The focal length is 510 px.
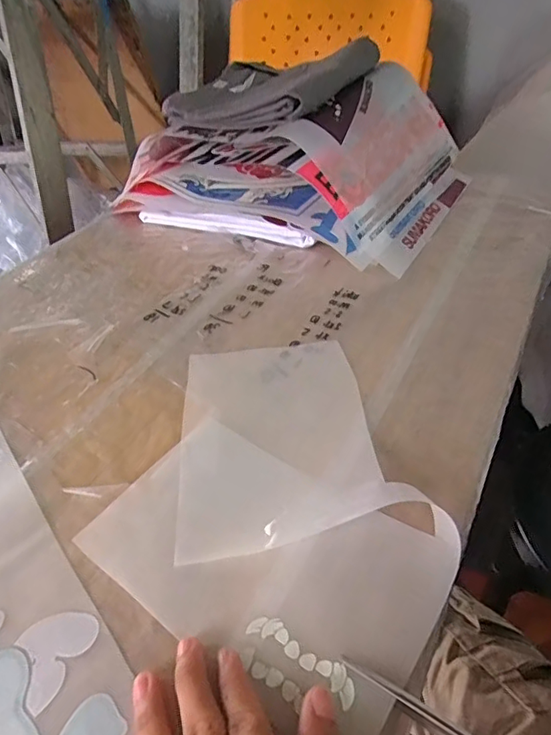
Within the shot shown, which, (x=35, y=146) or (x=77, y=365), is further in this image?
(x=35, y=146)

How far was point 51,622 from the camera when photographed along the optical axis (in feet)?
0.929

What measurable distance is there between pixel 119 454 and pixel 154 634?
136 millimetres

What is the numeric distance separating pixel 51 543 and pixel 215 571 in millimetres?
108

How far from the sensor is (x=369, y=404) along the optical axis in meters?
0.384

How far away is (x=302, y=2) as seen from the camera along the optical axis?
1152 millimetres

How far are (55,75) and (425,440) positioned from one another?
158.7cm

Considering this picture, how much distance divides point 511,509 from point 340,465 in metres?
0.501

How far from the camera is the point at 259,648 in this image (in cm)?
26.2

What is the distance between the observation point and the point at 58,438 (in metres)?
0.388

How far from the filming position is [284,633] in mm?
265

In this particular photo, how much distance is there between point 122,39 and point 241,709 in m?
1.409

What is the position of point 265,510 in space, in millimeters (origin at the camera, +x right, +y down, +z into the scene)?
(-6, 89, 320)

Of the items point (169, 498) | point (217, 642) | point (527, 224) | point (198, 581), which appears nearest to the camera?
point (217, 642)

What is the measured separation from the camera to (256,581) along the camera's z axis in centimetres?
28.8

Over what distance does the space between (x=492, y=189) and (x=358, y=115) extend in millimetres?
211

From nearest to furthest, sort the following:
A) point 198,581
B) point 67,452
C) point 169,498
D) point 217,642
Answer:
point 217,642 < point 198,581 < point 169,498 < point 67,452

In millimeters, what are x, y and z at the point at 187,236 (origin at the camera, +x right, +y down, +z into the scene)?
(-109, -162, 635)

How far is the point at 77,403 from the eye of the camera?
0.416m

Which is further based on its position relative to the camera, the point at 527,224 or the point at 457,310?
the point at 527,224

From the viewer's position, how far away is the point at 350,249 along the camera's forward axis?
1.652ft

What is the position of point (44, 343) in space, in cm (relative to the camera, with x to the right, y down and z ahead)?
(-21.9, -2.2, 48.3)

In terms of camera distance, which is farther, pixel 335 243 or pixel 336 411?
pixel 335 243
